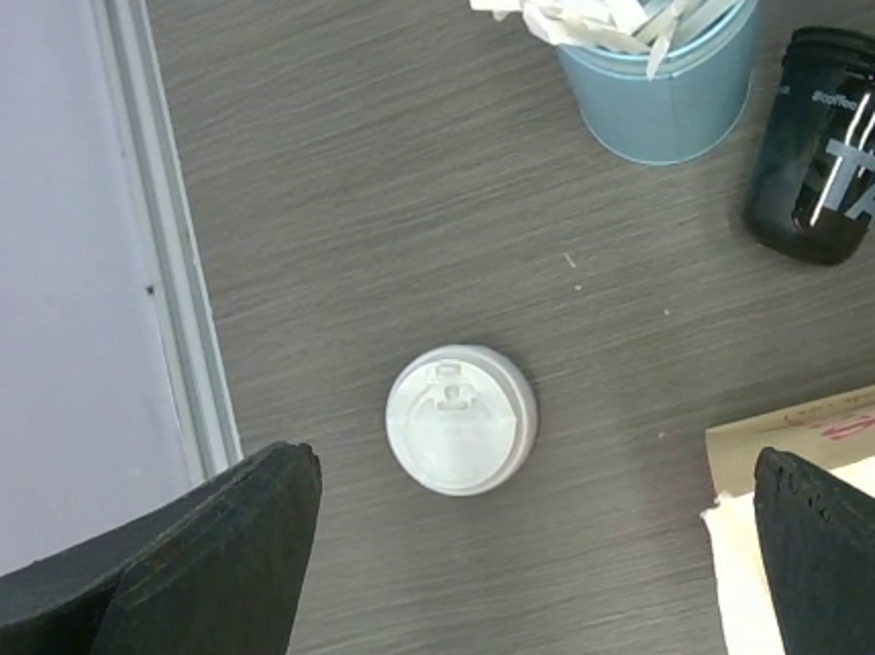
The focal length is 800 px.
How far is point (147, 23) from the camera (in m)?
0.561
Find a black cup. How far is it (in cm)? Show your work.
Position in the image: (851, 117)
Edge pixels: (813, 262), (873, 37)
Size in pixels = √((873 − 813)² + (262 − 37)²) = 233 px
True size ≈ 11.3 cm
Distance = focal length × true size ÷ size in pixels = 800 × 11.3 ÷ 233 = 38.8 cm
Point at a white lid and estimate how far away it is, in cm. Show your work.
Position in the image: (461, 407)
Edge pixels: (386, 420), (535, 420)
Size in pixels = 535 − 386 = 149 px
True size ≈ 8.9 cm
Distance = focal length × true size ÷ size in pixels = 800 × 8.9 ÷ 149 = 47.8 cm
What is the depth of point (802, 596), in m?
0.121
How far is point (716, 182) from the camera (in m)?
0.478
